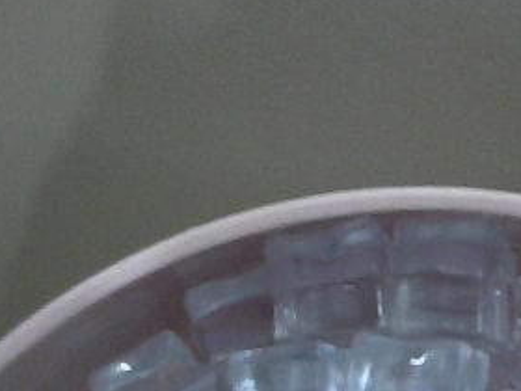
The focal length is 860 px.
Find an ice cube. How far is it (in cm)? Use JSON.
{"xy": [324, 272], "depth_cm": 17.3}
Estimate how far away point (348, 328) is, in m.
0.173
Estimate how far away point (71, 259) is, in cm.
23.4
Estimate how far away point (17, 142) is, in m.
0.232
